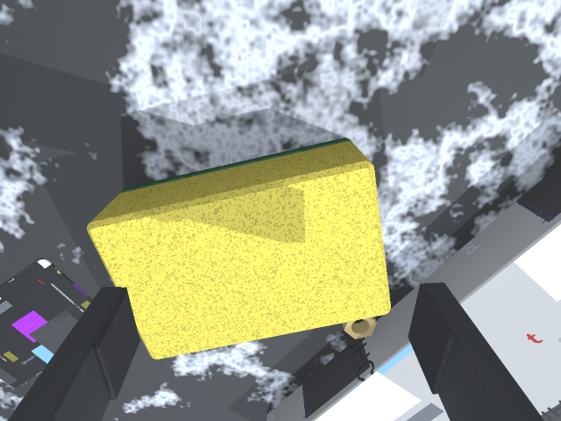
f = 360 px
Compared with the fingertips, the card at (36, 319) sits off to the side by 132 mm left.
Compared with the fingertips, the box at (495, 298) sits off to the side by 104 mm right.
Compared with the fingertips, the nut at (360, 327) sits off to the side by 49 mm right.
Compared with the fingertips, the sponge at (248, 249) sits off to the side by 10 mm left.
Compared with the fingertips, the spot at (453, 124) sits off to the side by 82 mm right.
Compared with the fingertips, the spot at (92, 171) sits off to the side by 84 mm left.
